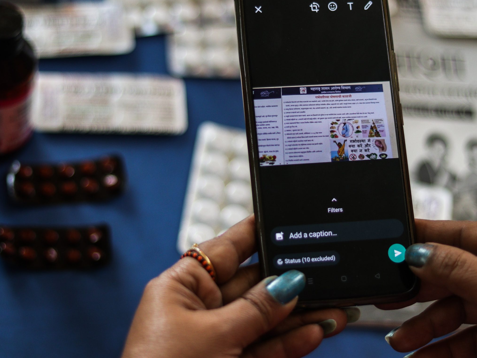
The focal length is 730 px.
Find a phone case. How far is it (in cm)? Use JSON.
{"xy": [254, 132], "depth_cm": 36.8}
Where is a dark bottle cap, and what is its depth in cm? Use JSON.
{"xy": [1, 25], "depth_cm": 37.7}
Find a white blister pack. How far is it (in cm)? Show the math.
Location: (110, 103)
Endpoints: (33, 101), (185, 106)
Size in the image = √((185 - 33)² + (106 - 101)²) = 152 px
Actual size ≈ 9.9 cm
Distance from the camera = focal length × actual size / size in the image = 730 × 9.9 / 152 = 47.5 cm
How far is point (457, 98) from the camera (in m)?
0.515
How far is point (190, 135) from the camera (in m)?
0.477
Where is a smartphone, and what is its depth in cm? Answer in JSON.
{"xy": [326, 135], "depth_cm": 36.9}
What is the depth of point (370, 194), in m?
0.367
